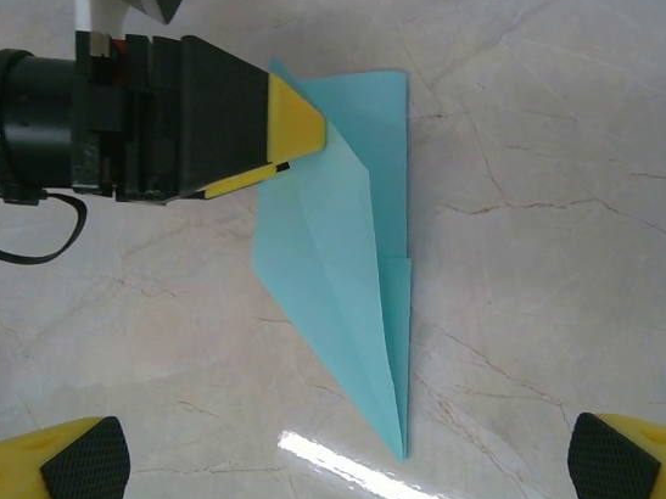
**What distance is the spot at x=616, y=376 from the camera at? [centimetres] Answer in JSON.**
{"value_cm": 18.5}

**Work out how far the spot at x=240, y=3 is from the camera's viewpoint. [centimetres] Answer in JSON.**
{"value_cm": 31.6}

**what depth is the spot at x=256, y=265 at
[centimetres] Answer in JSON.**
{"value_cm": 27.7}

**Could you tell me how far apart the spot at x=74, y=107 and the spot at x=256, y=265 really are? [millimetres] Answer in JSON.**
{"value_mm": 131}

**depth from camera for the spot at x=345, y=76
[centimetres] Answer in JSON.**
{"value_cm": 26.8}

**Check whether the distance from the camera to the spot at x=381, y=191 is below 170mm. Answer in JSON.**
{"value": false}

